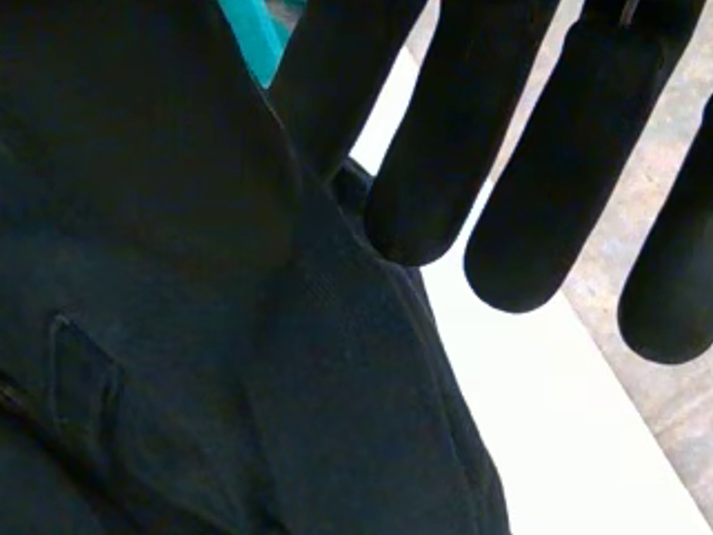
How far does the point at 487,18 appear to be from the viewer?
0.433 feet

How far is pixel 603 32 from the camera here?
0.128 m

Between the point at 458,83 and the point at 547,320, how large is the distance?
0.602 m

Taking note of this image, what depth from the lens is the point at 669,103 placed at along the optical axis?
75.1 cm

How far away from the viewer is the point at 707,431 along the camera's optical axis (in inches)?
26.41

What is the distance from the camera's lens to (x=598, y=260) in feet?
2.523

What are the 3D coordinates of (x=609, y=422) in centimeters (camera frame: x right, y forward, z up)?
(19.5, 65.8, -12.0)

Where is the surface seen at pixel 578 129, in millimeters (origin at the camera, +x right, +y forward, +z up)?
(33, 130, 20)

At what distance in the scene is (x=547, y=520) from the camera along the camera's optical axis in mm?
490

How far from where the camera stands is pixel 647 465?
652 millimetres

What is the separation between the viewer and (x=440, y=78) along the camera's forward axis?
0.136m

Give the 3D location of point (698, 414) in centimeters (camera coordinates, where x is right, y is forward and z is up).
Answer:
(27.3, 68.0, -11.7)

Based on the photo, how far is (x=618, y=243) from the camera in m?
0.760
